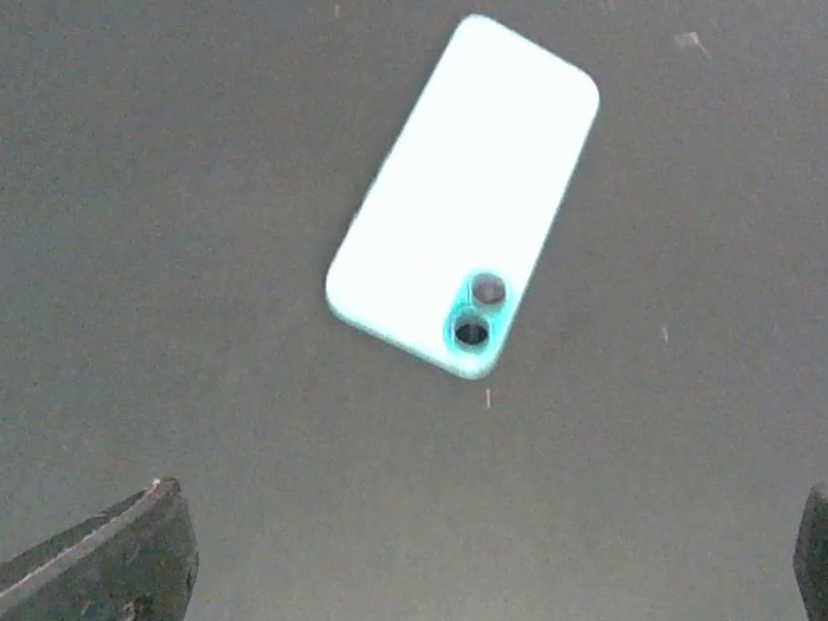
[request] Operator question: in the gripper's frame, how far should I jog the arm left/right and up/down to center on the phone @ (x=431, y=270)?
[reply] Left: 26 mm, then down: 29 mm.
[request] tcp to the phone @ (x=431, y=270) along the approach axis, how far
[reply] 164 mm.
